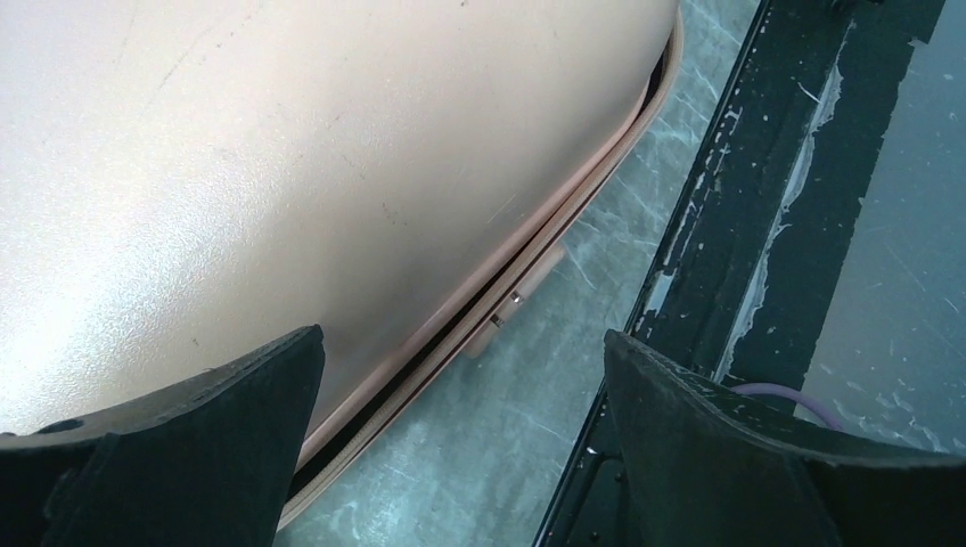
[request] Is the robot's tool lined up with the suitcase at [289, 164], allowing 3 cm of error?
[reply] no
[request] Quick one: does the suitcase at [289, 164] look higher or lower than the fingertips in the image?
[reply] higher
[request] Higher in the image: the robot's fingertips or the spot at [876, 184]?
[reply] the spot at [876, 184]
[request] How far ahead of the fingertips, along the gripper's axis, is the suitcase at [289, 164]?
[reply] about 4.0 cm
